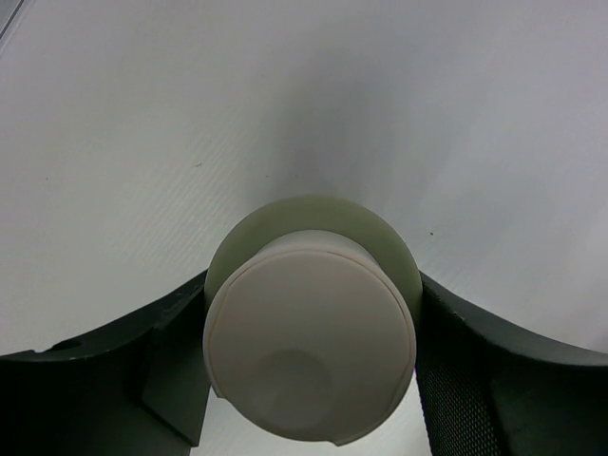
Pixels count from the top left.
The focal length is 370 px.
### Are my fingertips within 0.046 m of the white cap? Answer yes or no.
No.

